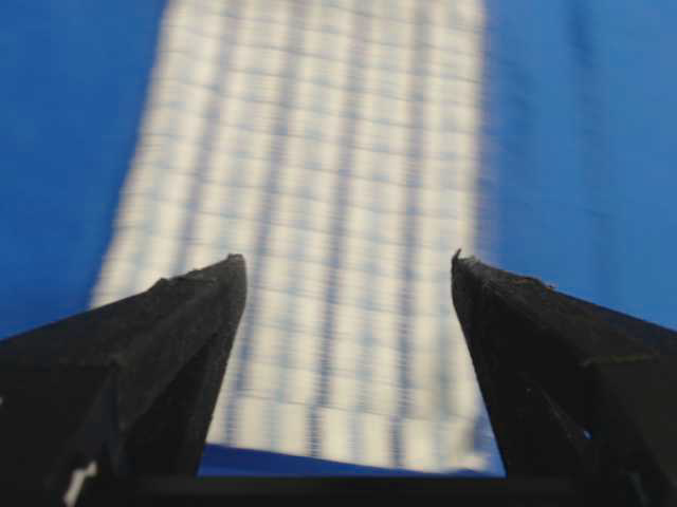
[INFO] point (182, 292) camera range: 11.7 centimetres.
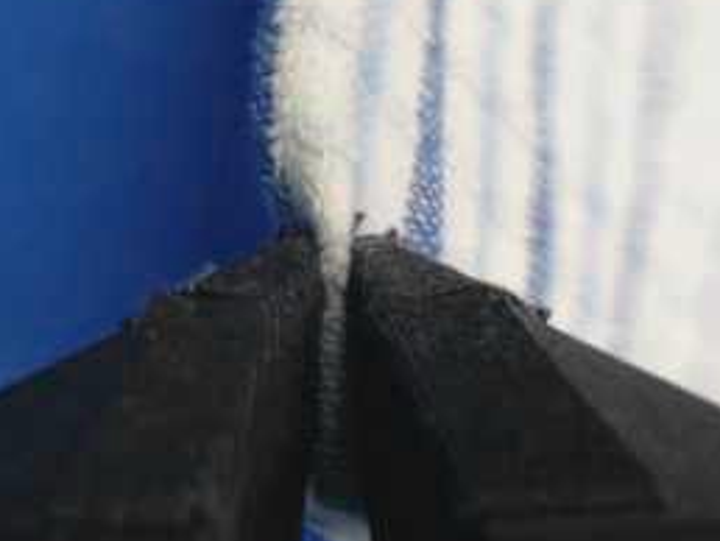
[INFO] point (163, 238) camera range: 25.6 centimetres.
